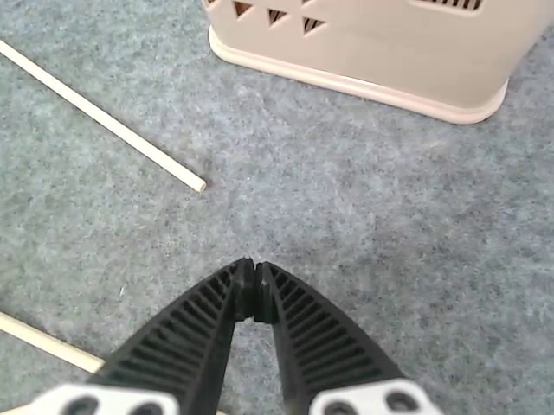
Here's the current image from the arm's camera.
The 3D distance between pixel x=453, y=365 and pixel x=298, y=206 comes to nine centimetres.
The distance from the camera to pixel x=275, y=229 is seventeen centimetres.
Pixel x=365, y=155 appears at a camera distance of eighteen centimetres.
